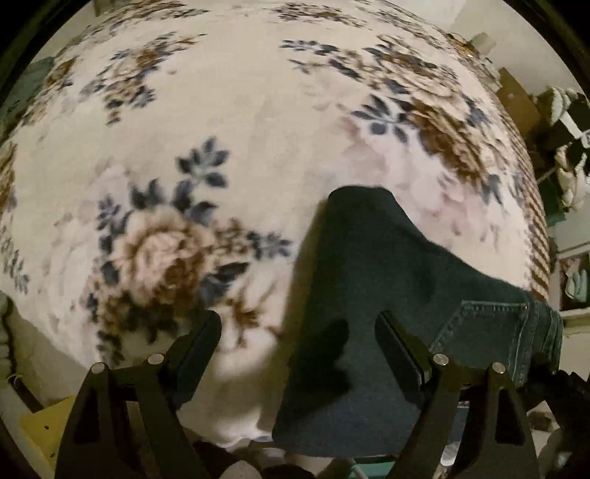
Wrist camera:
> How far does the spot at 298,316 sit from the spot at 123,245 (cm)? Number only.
17.0
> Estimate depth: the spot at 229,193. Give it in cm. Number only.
18.2
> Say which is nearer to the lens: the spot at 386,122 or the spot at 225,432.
spot at 225,432
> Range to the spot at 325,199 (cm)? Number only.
19.2
